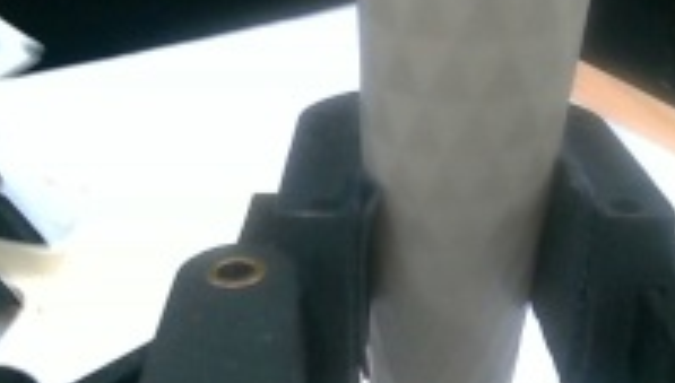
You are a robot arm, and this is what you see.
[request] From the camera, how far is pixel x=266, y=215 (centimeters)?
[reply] I'd estimate 7.9 cm.
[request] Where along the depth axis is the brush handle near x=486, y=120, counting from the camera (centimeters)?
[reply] I'd say 7.6 cm.
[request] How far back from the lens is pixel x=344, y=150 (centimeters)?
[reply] Maybe 9.0 cm.
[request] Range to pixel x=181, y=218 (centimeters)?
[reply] Roughly 40.1 cm from the viewpoint.
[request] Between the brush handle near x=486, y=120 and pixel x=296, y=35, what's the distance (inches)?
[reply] The distance is about 21.1 in.
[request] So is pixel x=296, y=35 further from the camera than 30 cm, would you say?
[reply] Yes
